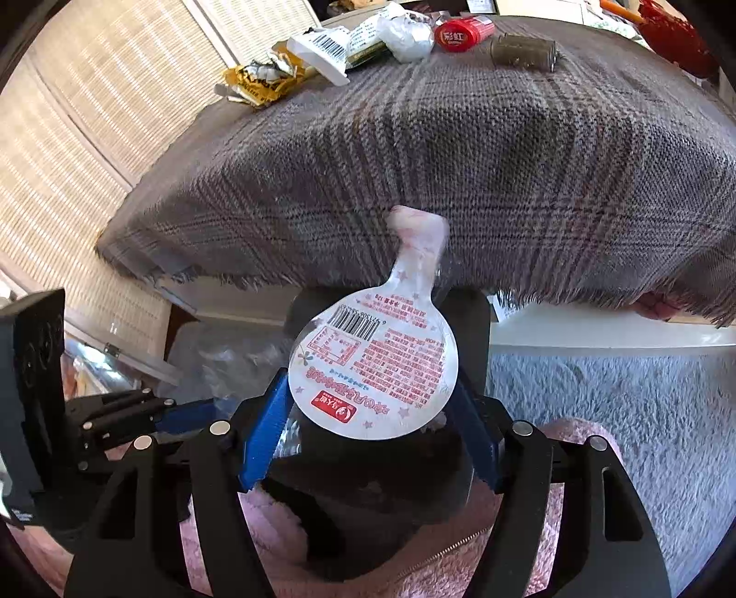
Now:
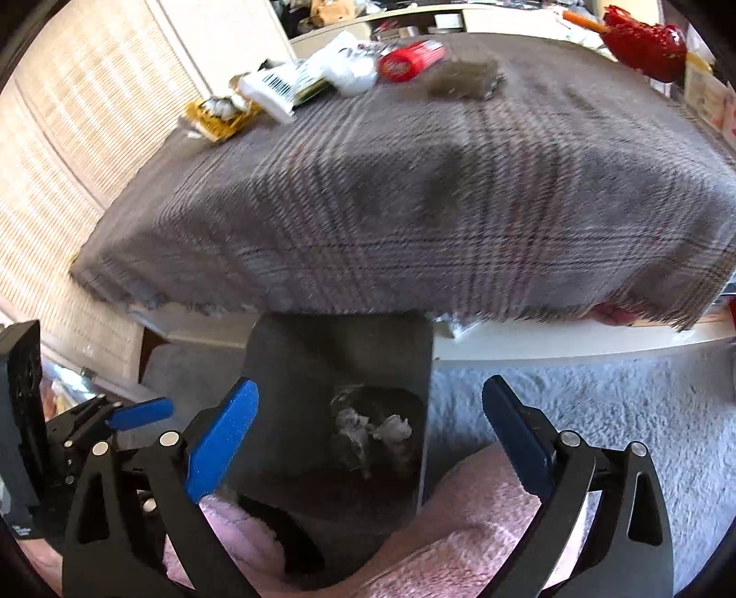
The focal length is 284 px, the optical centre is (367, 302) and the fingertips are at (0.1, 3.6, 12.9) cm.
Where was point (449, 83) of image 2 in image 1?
[513, 53]
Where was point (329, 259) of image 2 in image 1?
[388, 225]
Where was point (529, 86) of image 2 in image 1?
[584, 65]
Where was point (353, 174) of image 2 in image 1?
[428, 127]
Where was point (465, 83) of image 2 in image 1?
[529, 54]
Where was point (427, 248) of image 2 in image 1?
[496, 216]
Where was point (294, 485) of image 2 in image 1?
[327, 470]
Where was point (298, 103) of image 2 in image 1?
[350, 67]
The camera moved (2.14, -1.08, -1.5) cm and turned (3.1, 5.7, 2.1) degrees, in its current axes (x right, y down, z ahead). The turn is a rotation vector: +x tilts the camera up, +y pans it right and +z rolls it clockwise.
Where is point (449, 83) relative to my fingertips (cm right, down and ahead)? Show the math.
Match in image 1: (513, 53)
Lens distortion: too large to triangulate
Depth ≈ 13.4 cm
Right of the camera ≈ 5.2 cm
Down from the camera ≈ -13.9 cm
Offset = (right, down, depth) - fingertips = (5.2, -13.9, 13.4) - (0.1, 3.6, 12.9) = (5.1, -17.5, 0.5) cm
Between the fingers? no
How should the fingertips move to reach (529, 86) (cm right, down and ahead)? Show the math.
Match in image 1: (584, 65)
Lens distortion: too large to triangulate
Depth ≈ 13.6 cm
Right of the camera ≈ 11.9 cm
Down from the camera ≈ -15.8 cm
Offset = (right, down, depth) - fingertips = (11.9, -15.8, 13.6) - (0.1, 3.6, 12.9) = (11.8, -19.4, 0.7) cm
Between the fingers? no
